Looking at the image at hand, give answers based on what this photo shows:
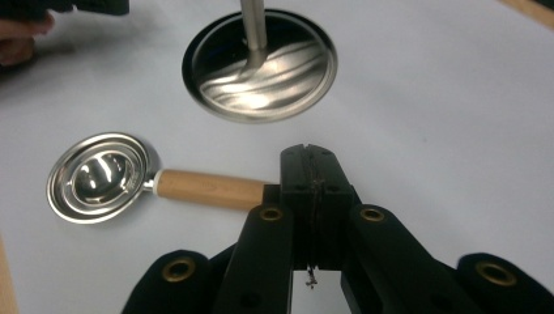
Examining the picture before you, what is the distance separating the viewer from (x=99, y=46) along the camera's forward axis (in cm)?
29.2

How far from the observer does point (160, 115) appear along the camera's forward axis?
249 millimetres

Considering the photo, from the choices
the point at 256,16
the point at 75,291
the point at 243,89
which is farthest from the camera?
the point at 243,89

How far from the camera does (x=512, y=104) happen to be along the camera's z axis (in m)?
0.243

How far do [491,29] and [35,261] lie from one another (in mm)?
443

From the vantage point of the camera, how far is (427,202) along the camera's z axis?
20.5cm

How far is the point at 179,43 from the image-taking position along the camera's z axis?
290 mm

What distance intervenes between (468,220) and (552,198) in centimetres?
6.5

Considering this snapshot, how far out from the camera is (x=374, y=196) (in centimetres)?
20.9

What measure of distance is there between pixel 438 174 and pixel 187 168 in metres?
0.194

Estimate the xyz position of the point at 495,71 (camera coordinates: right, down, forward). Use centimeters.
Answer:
(20.2, -7.9, 26.0)

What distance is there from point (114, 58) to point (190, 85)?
0.093 metres

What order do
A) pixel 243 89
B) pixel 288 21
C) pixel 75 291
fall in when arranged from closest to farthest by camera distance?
pixel 75 291
pixel 243 89
pixel 288 21

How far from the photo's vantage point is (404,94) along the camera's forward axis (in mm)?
251

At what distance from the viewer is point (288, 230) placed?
0.067 metres

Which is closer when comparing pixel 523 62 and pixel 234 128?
pixel 234 128

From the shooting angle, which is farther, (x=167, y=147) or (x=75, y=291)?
(x=167, y=147)

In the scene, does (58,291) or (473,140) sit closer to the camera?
(58,291)

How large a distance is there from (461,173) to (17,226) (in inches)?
13.10

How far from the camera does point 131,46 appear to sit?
11.45 inches

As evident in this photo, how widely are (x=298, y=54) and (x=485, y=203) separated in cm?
19.7

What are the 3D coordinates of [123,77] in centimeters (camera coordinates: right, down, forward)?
(-14.7, -7.5, 27.1)

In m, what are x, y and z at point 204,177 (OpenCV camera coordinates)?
(-0.051, 0.015, 0.200)
